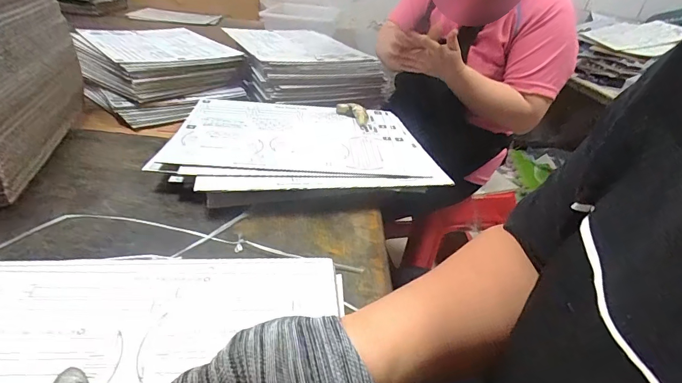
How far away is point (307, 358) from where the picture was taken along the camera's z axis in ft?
0.701

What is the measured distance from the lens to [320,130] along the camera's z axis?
739 mm

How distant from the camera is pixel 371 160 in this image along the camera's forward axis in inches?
25.36

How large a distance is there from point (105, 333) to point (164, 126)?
0.585 meters

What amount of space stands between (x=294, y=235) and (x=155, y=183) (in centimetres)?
25.1

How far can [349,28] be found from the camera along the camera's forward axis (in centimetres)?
86.7

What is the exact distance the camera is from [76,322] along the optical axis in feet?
1.011

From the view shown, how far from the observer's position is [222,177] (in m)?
0.568

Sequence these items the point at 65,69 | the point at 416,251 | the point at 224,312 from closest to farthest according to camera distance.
1. the point at 224,312
2. the point at 65,69
3. the point at 416,251

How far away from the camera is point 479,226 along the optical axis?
1167 millimetres

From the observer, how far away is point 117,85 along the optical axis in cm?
80.6

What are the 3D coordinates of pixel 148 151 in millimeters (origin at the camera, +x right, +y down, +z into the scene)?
(-344, -71, 708)

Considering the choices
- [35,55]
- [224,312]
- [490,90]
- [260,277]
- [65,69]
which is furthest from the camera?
[490,90]

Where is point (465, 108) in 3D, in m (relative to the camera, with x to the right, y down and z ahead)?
(0.291, -0.195, 0.925)

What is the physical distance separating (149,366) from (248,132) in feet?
1.574

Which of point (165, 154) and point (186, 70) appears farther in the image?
point (186, 70)

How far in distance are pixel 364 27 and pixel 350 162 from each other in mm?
441

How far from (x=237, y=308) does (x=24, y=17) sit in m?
0.599

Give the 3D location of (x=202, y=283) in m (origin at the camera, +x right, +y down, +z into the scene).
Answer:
(-0.122, 0.081, 0.349)

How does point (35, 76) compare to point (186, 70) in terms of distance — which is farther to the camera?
point (186, 70)

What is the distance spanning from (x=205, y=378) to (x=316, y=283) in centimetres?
16.0

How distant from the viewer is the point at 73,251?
47.6 cm
